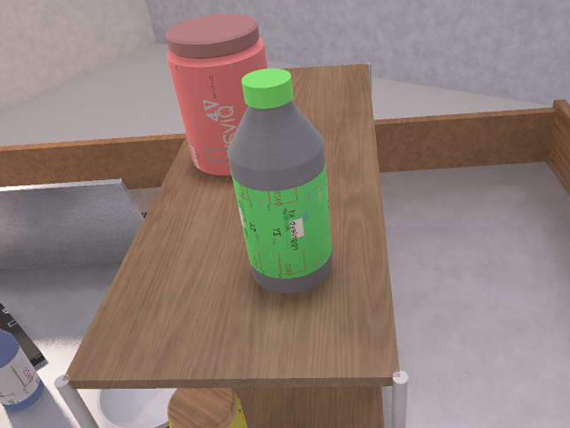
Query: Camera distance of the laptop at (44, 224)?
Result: Around 80.9 cm.
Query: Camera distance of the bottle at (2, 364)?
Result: Around 63.7 cm.
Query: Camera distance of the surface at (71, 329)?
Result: Around 78.8 cm.
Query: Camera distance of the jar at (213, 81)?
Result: Around 45.1 cm.
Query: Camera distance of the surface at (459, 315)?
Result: Around 71.8 cm.
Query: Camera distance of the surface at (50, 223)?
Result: Around 80.7 cm.
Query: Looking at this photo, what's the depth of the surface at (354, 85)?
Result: Around 66.6 cm.
